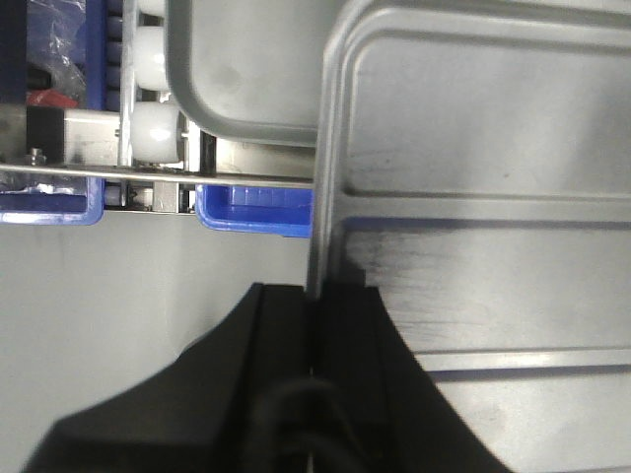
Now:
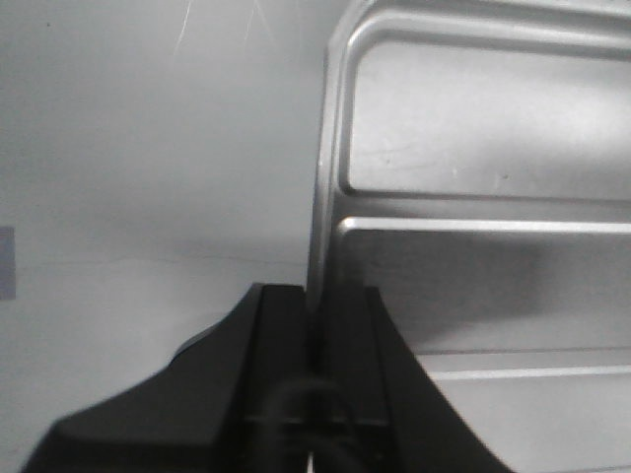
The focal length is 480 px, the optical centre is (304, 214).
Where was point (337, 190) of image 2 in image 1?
[336, 190]
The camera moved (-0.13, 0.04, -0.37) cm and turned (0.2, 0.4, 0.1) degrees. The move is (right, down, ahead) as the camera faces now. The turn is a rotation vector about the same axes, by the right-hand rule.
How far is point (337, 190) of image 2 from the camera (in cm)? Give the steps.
Match in image 1: (336, 190)
Lens distortion: small
With the camera's turn undone = (336, 190) rotated by (-0.2, -0.4, -0.1) degrees = (333, 192)
Shift in x = 333 − 337 = -4 px, too small to triangulate
Depth by eye ≈ 12.3 cm
